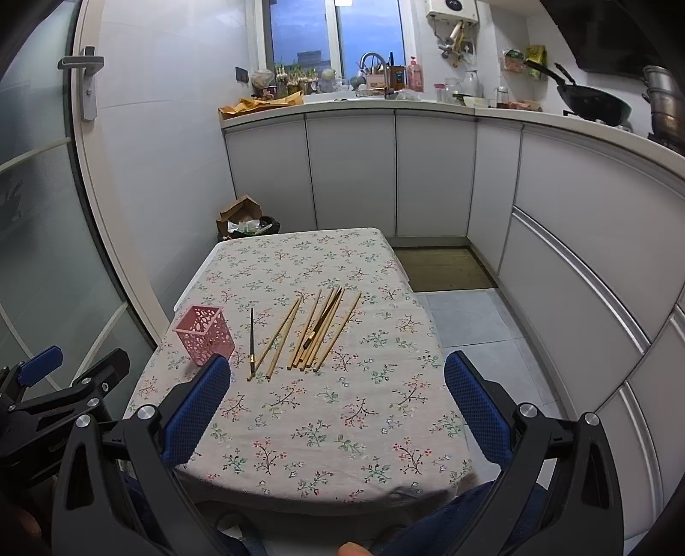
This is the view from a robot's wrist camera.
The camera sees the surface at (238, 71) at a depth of 105.4cm.
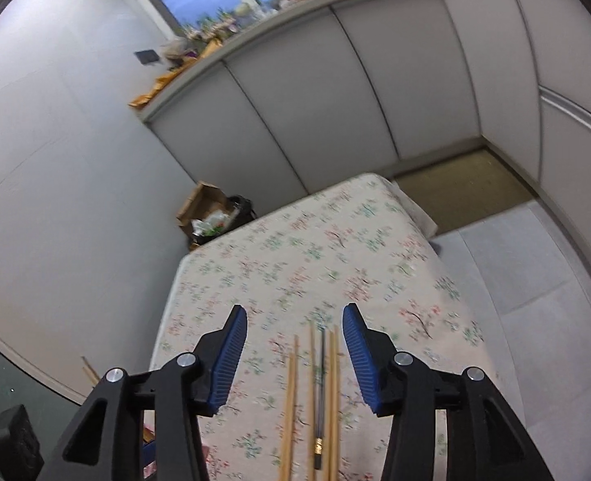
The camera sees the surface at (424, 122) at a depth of 78.6cm.
